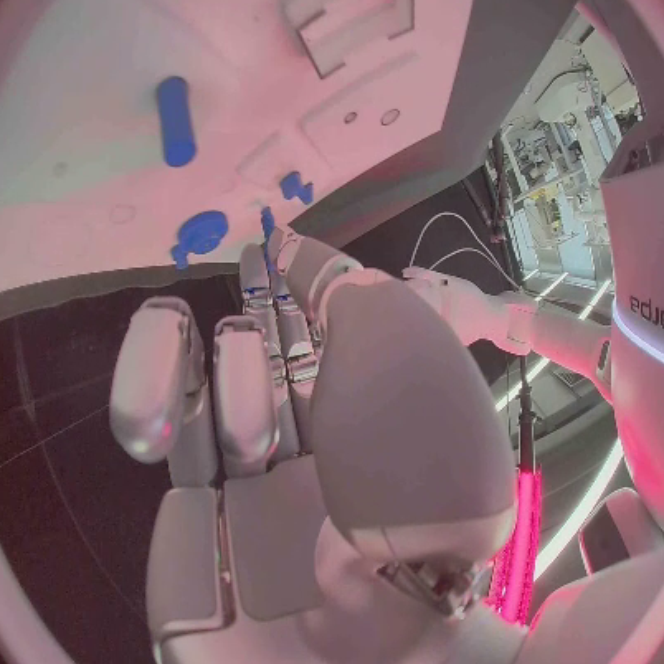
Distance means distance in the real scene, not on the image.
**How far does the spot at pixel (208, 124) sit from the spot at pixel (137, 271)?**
20.5 cm.

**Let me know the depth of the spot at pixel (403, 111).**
18.9 cm.

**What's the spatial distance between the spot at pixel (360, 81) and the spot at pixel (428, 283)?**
29.5 cm.

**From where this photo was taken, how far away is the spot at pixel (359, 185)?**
34.6 cm.

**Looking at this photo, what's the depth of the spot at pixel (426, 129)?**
24.2 cm.

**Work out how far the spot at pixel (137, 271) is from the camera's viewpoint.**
22.4 cm.

